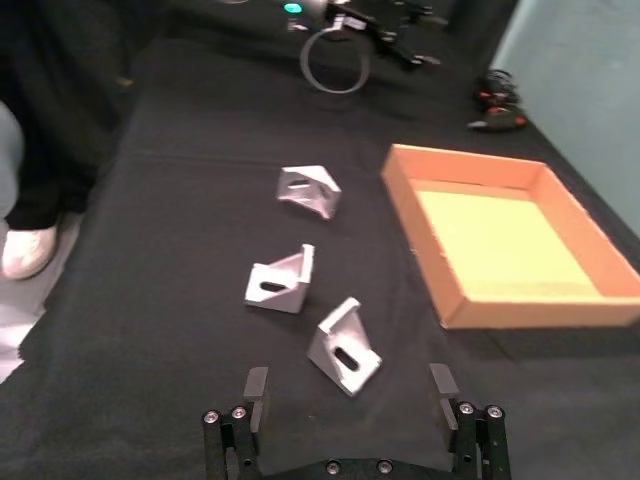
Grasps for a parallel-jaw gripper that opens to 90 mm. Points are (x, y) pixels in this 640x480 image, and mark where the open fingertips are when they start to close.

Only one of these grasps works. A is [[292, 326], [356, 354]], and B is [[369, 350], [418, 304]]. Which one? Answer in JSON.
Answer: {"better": "A", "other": "misses"}

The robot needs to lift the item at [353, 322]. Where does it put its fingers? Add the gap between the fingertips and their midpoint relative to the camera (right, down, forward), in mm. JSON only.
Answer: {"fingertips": [[306, 372], [370, 323]], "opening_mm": 63, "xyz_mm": [15, 72, 268]}

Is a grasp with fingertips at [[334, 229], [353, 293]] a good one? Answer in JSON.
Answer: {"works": false, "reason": "misses"}

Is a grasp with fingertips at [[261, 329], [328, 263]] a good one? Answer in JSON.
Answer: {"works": true}

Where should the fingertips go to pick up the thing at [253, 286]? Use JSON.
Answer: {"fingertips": [[283, 255], [288, 320]]}

